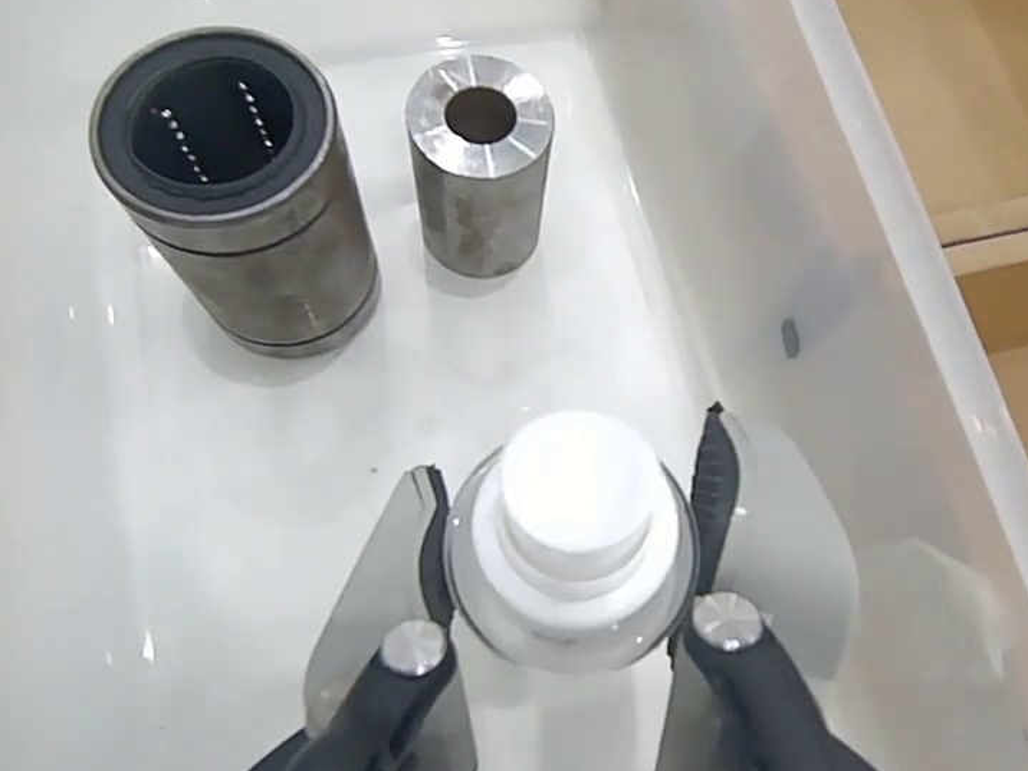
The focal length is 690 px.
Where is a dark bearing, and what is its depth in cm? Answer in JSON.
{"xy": [235, 193], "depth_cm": 14.3}
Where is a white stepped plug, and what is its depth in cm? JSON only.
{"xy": [571, 540], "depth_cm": 9.0}
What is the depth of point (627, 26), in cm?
22.3
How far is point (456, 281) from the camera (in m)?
0.222
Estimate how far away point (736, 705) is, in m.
0.080
